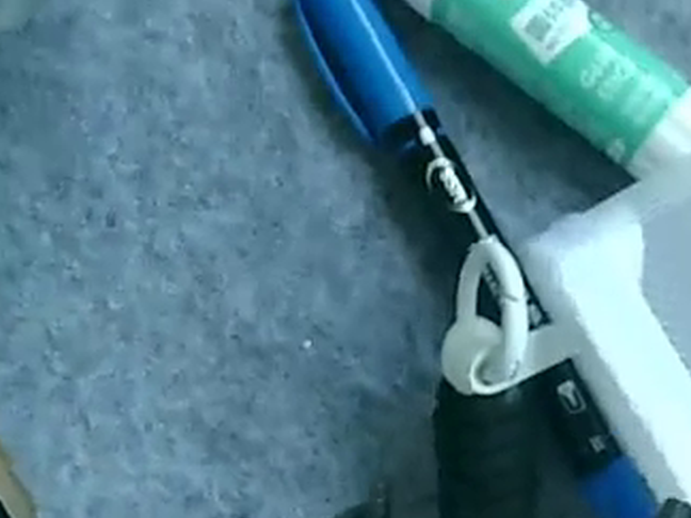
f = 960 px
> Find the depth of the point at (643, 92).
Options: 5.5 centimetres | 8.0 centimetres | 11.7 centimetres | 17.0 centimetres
17.0 centimetres
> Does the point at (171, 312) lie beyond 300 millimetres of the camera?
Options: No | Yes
No
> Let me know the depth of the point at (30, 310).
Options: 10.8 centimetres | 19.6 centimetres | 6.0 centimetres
19.6 centimetres
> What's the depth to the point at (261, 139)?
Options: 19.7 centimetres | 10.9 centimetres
19.7 centimetres
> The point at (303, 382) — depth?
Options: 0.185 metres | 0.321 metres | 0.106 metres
0.185 metres
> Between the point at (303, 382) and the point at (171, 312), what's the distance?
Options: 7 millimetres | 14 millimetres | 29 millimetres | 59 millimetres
29 millimetres
